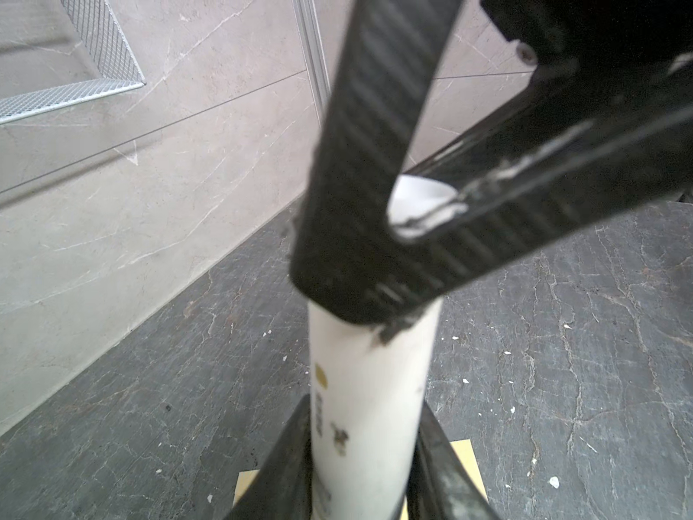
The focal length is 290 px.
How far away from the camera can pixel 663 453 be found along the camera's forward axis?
0.757 ft

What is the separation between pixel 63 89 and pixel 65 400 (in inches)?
14.16

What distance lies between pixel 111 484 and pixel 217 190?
1.395 feet

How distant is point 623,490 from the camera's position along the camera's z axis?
0.22m

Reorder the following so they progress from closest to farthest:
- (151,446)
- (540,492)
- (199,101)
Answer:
(540,492) → (151,446) → (199,101)

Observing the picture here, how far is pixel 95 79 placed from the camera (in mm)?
377

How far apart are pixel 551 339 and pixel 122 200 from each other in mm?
608

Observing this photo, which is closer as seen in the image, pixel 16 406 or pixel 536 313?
pixel 536 313

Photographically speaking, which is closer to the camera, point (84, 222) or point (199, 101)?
point (84, 222)

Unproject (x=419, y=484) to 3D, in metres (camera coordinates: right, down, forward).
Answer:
(0.019, 0.054, 0.076)

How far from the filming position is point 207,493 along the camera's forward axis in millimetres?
288

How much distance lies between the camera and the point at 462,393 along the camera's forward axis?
29.9 cm

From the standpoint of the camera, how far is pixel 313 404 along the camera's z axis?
6.9 centimetres

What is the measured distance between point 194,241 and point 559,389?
0.58 metres

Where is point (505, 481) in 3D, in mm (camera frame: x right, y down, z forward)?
(133, 171, 243)

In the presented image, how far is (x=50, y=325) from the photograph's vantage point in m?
0.42

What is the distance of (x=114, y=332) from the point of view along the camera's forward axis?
0.48 metres
